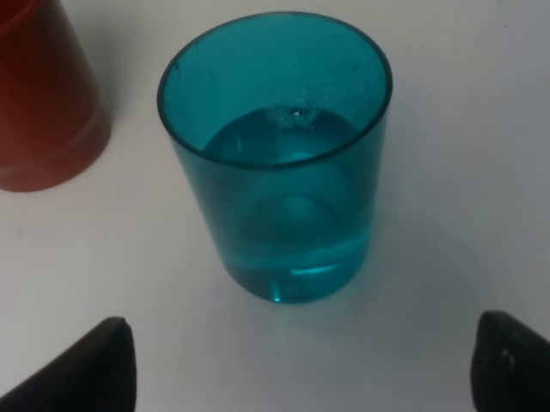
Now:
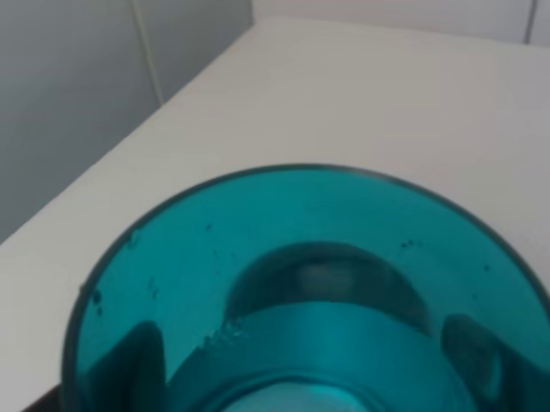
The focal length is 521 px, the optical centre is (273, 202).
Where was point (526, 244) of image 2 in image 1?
out of view
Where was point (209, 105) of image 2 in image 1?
out of view
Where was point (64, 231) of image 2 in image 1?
out of view
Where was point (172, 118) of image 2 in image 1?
out of view
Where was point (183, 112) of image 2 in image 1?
out of view
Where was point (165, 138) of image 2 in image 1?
out of view
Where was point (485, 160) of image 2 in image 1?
out of view
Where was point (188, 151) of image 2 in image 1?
out of view
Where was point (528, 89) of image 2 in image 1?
out of view
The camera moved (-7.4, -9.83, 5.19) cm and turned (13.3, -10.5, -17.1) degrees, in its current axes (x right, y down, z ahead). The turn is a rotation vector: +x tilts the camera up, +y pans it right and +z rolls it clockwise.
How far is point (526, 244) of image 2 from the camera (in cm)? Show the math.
Match in image 1: out of view, so can't triangulate
Depth by eye ≈ 33.9 cm
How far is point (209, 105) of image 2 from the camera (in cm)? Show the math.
Match in image 1: out of view, so can't triangulate
Depth by eye ≈ 48.5 cm
